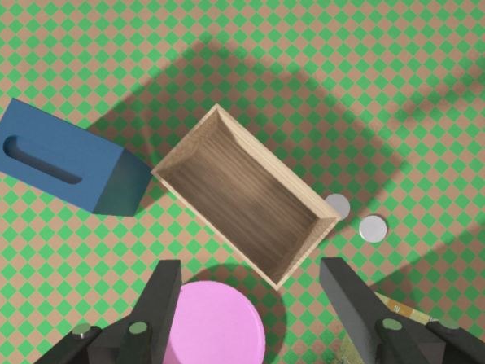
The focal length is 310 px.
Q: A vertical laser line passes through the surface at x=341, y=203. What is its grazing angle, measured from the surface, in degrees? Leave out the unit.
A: 90
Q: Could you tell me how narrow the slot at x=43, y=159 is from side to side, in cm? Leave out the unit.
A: 1.2
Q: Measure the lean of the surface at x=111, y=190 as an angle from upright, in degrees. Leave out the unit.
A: 0
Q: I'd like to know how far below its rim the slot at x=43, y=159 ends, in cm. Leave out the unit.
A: 0.4
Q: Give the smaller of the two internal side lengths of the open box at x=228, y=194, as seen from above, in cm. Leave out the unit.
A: 5.6
